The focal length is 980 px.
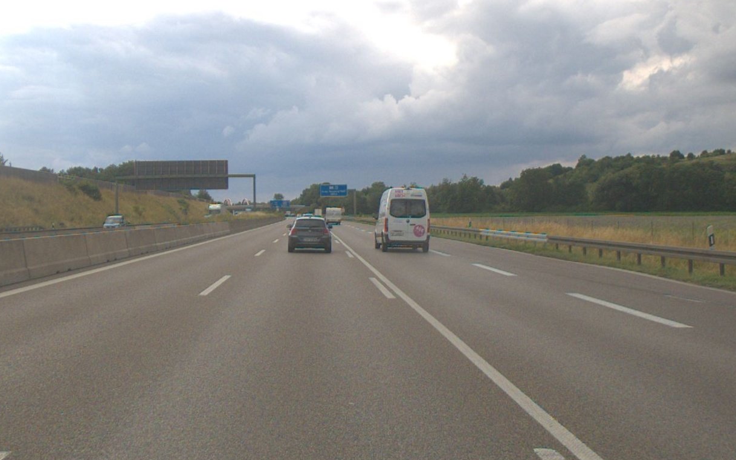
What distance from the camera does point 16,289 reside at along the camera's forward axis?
66.4ft

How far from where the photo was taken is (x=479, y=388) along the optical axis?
9099 mm

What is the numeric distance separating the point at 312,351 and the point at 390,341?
4.60ft

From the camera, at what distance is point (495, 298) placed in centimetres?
1955

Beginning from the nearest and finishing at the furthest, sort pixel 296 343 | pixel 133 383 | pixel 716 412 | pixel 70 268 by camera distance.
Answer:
pixel 716 412 → pixel 133 383 → pixel 296 343 → pixel 70 268

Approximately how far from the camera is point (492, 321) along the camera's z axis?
49.9ft

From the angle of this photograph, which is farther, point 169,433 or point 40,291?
point 40,291

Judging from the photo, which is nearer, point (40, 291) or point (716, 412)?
point (716, 412)

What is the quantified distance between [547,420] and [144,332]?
269 inches

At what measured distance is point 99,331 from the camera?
514 inches

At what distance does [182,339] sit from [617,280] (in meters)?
15.5

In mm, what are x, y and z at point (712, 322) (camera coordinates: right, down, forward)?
(5331, 1366, 15359)

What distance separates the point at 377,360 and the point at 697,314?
311 inches

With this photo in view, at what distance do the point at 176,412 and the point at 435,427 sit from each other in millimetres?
2107

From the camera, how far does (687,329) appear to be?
47.2 feet

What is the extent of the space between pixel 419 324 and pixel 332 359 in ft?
12.7

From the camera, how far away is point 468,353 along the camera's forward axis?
11.5 m

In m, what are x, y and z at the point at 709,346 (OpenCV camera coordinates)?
(4.31, 1.40, 12.51)

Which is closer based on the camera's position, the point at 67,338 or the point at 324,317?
the point at 67,338

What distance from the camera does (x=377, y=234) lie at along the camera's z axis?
44.7 m

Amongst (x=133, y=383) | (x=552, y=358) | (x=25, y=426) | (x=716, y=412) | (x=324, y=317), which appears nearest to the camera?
(x=25, y=426)

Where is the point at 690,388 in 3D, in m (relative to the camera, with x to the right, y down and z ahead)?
(3.01, 1.41, 9.25)

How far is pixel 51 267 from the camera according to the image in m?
23.6
